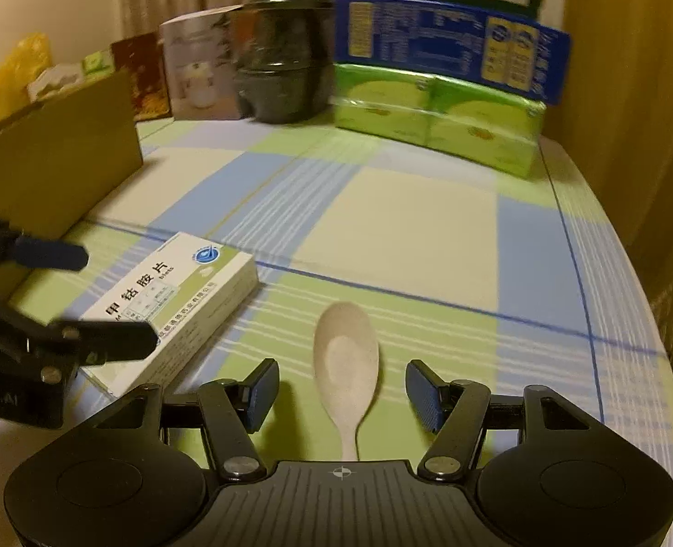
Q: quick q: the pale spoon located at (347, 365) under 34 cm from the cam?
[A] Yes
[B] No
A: [A]
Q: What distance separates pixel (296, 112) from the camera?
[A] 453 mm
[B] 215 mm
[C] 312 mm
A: [A]
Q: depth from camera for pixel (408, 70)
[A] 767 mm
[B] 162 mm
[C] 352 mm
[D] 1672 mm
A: [C]
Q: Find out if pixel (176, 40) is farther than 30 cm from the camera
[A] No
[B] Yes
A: [B]
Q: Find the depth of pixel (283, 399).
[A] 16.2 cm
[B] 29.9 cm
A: [A]
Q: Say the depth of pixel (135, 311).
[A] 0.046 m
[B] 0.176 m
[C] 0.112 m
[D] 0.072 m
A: [B]
